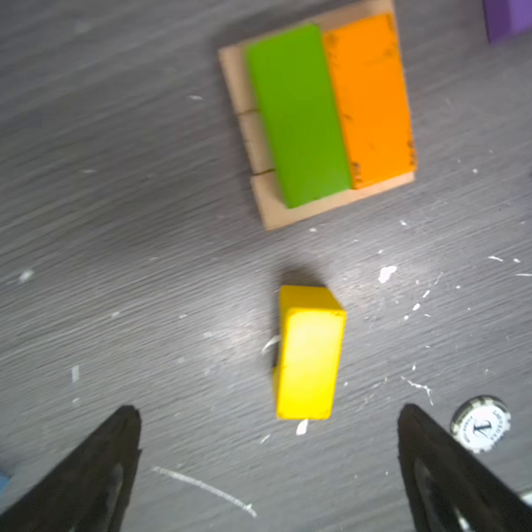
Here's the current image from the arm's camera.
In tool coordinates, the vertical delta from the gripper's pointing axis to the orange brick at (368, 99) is 8.6cm up.
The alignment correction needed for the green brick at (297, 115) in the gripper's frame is 1.5cm to the right and 8.1cm up.
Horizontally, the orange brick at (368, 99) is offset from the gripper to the right.
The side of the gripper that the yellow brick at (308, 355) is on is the right.
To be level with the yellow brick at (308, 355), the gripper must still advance 4.7cm.
